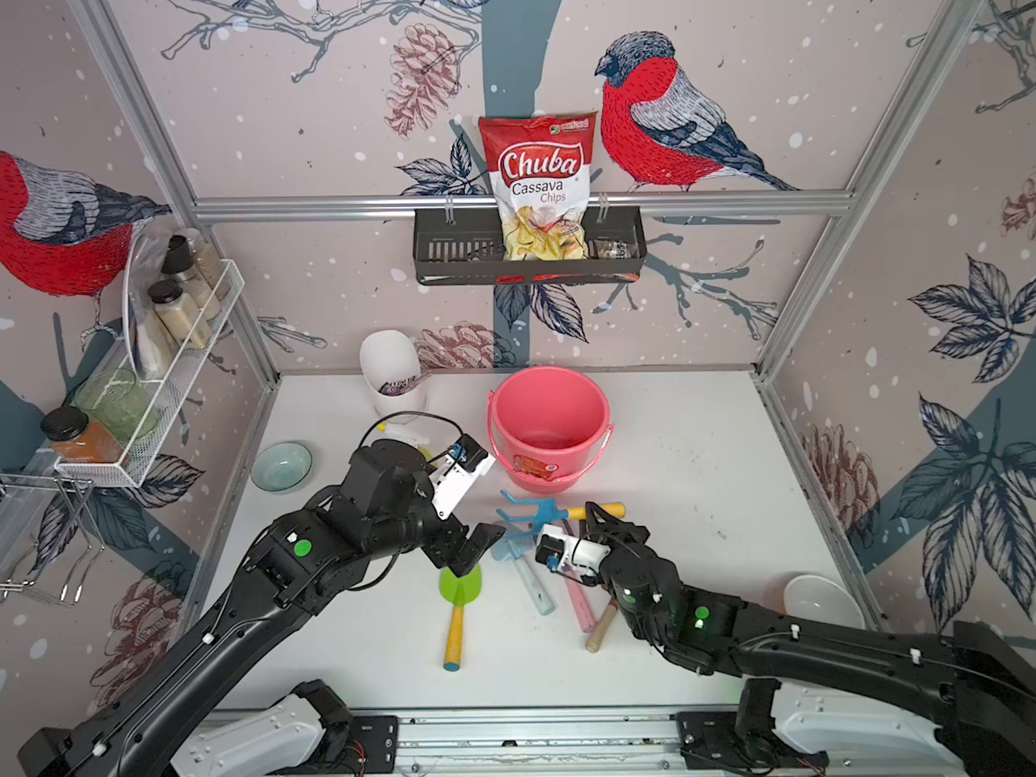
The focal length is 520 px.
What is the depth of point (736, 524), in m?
0.979
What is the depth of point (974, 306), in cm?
73.4
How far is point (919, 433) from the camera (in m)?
0.827
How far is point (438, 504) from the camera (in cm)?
59.3
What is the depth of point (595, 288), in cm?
114.0
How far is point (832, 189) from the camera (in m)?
0.954
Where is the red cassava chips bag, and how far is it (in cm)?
(541, 186), 83.5 cm
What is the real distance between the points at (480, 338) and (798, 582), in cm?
79.1
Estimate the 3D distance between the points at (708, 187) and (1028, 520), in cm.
69.4
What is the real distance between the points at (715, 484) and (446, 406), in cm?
58.6
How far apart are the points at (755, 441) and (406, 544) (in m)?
0.848
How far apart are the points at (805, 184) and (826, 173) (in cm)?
3.6
